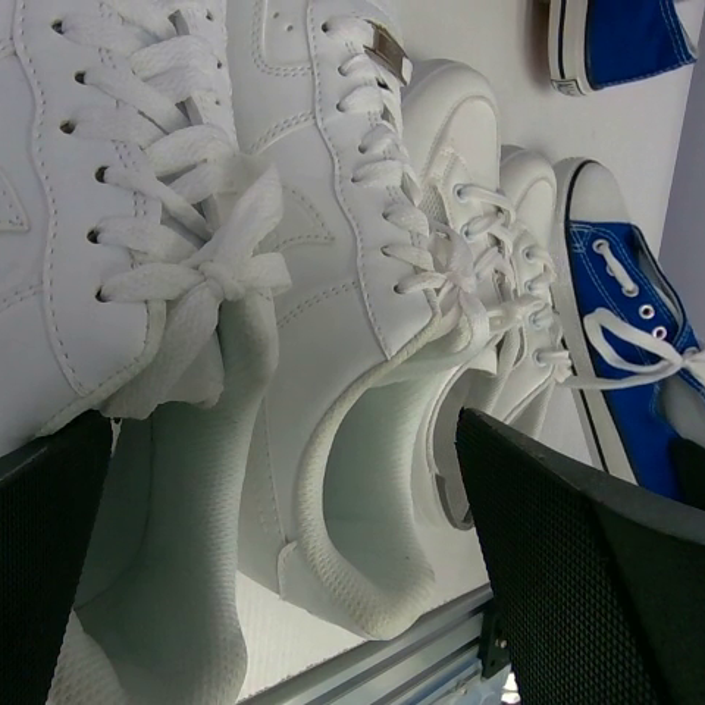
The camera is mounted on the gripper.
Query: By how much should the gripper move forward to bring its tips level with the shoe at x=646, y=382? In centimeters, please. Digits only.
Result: 14.6
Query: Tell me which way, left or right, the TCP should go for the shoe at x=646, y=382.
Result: right
